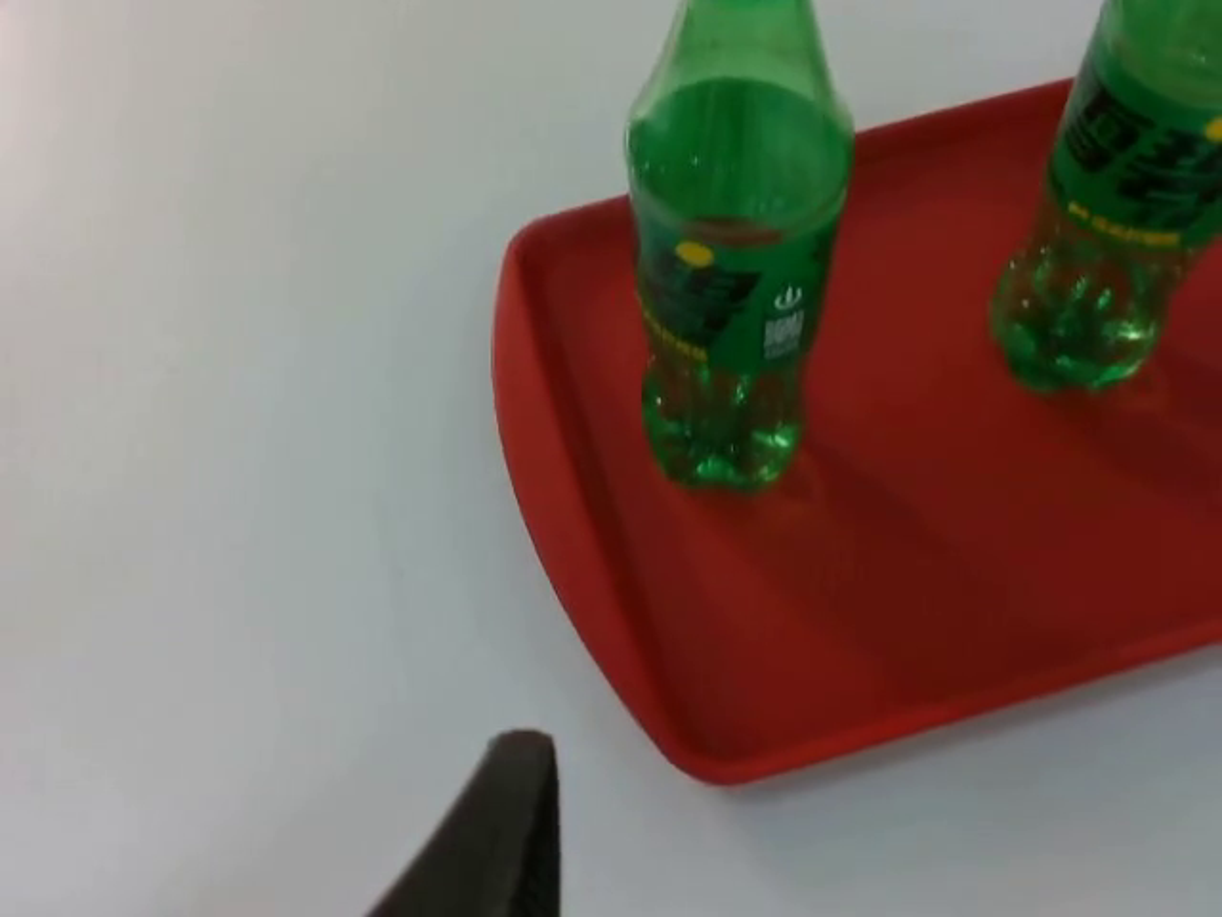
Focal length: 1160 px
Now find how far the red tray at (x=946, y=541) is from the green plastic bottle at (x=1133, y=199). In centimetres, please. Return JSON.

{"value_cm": 13.4}

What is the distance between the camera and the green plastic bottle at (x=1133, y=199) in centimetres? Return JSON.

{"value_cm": 35.2}

